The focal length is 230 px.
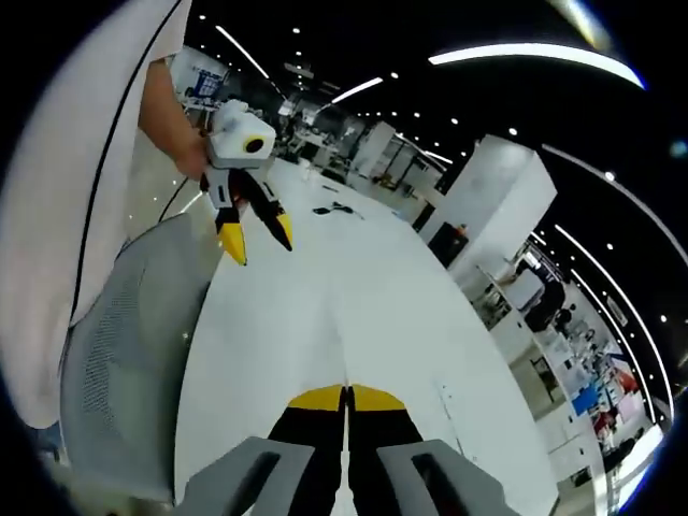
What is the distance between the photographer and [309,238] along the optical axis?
77.9 centimetres

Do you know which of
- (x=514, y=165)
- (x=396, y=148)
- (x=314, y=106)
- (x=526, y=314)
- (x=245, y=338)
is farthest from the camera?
(x=396, y=148)

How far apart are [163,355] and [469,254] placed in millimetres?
2942

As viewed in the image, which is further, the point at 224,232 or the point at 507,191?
the point at 507,191

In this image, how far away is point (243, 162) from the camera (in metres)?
0.238

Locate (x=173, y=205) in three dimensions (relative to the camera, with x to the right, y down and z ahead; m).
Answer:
(-1.967, -0.816, 1.963)

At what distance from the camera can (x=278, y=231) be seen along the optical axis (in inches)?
10.15

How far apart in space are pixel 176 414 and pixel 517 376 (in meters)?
3.923

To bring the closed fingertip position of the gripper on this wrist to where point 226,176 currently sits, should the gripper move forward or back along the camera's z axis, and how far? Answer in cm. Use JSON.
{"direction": "forward", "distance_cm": 10.0}

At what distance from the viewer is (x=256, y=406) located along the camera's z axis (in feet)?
0.961

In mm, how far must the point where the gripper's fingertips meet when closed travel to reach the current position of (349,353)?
367

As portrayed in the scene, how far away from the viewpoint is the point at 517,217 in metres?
2.309

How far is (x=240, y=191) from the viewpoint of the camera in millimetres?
264

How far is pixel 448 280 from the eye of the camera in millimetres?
1226

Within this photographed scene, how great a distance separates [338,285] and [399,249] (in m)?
0.614

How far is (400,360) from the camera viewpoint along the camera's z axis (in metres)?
0.532

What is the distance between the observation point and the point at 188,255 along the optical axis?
0.361 meters

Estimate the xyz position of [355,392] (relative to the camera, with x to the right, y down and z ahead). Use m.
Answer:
(0.005, 0.054, 0.096)

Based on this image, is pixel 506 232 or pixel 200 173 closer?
pixel 200 173

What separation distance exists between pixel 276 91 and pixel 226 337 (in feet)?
20.269

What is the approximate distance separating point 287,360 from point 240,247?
24.1cm

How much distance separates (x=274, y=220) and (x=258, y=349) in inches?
9.54

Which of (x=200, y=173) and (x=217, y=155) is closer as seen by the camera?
(x=217, y=155)

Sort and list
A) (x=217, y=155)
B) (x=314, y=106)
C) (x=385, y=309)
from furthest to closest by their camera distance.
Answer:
(x=314, y=106), (x=385, y=309), (x=217, y=155)

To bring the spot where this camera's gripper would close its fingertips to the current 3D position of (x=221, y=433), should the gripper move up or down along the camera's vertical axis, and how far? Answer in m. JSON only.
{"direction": "down", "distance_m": 0.168}

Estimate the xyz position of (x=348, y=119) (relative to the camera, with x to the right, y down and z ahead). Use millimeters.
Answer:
(100, -4254, 5079)

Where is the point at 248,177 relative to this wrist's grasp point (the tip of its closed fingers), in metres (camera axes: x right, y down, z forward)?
(-0.135, -0.183, 0.127)
